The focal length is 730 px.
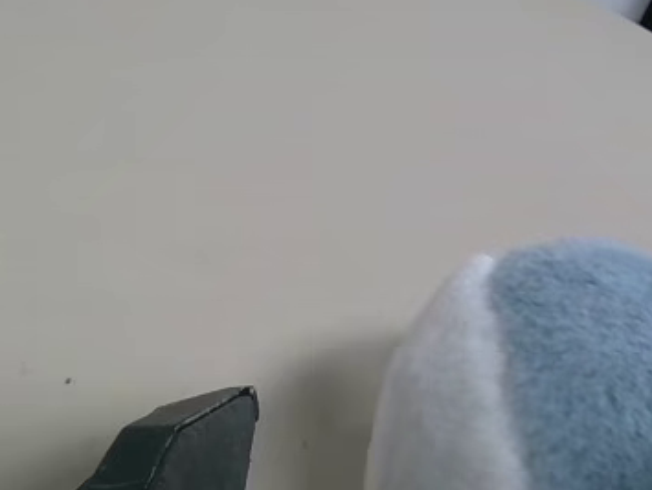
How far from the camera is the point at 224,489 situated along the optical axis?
89mm

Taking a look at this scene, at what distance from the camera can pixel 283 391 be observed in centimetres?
16.3

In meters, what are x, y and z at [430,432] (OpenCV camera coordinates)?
(0.014, 0.025, 0.092)

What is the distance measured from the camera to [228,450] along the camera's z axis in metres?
0.093

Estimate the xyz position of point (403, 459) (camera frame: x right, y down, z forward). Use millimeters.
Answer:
(10, 29, 95)

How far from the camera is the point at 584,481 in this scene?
0.268 ft

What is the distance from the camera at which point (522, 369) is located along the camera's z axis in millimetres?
90

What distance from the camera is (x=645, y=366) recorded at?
3.57 inches

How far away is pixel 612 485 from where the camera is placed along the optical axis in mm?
82

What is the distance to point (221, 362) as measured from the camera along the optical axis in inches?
6.56

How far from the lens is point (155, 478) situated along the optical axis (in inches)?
2.85

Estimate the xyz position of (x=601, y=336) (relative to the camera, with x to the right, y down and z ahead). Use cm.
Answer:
(3.7, 1.2, 9.3)
